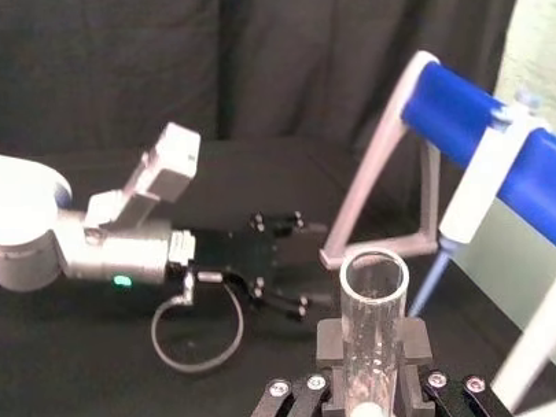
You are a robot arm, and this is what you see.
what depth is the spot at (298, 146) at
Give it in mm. 967 mm
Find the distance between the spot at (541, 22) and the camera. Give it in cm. 86.4 cm
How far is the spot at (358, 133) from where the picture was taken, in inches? 39.5 in
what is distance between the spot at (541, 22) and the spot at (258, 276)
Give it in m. 0.704 m
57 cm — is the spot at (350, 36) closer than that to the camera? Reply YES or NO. NO
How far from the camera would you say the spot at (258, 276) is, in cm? 49.7 cm
